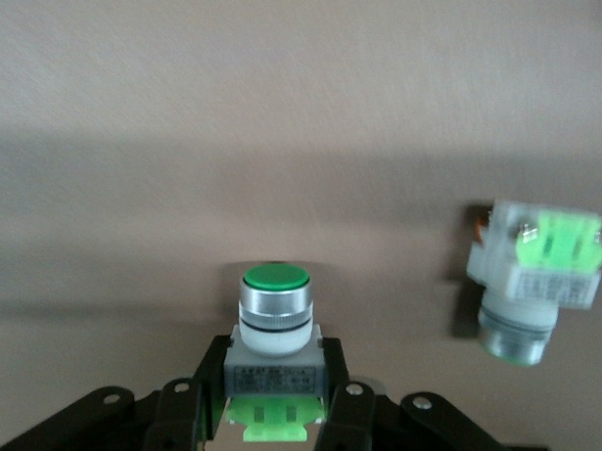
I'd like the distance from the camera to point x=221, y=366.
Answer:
13.6 cm
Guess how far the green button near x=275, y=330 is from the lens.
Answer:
13.3 cm
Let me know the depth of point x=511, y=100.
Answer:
15.1 cm
